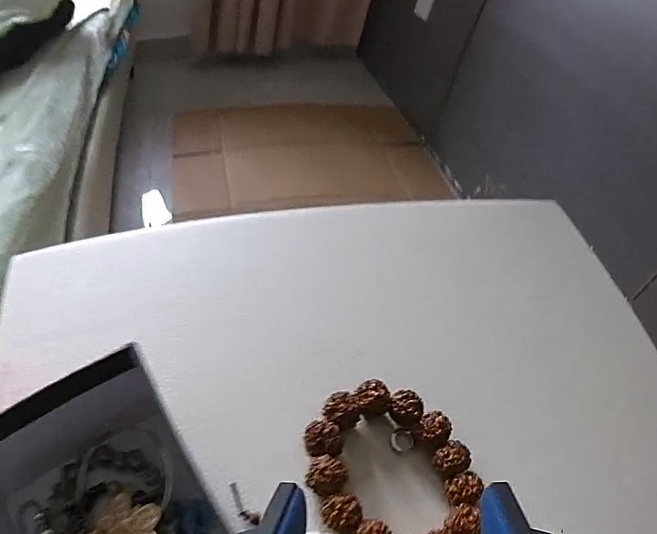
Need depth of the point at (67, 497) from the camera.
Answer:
15.1 centimetres
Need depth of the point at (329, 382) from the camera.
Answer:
22.6 centimetres
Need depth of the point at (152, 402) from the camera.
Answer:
14.9 centimetres
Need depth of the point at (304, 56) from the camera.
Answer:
160.9 centimetres
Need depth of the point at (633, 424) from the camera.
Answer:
22.8 centimetres
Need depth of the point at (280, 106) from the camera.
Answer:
130.3 centimetres
